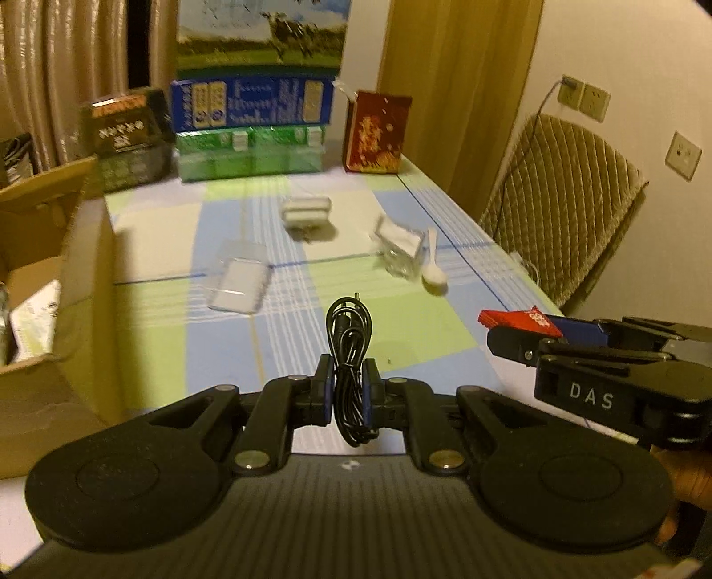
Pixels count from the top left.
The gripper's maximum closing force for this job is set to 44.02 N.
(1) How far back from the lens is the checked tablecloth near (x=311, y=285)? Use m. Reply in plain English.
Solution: The camera is 0.375 meters from the checked tablecloth near (x=311, y=285).
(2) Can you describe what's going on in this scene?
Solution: A black gripper holds a coiled cable above a table with a checked cloth, where a few small items and a spoon are laid out. An open cardboard box sits on the left, and several packages are lined up at the back. On the right, a second black device marked DAS holds a small red packet, with a woven chair back and wall sockets behind it.
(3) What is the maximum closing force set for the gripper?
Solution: 44.02 N
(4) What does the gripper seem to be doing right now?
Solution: Holding a bundled cable over the table
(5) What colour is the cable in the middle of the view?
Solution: The cable is black.
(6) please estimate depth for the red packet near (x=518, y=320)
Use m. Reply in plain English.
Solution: The camera is 0.182 meters from the red packet near (x=518, y=320).
